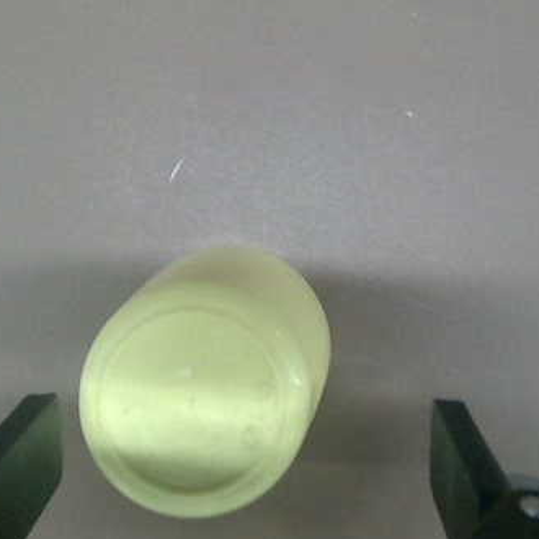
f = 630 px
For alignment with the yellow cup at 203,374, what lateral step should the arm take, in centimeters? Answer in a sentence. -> Centering the tool tip on the yellow cup at 203,374 calls for a sideways translation of 1.1 cm left.
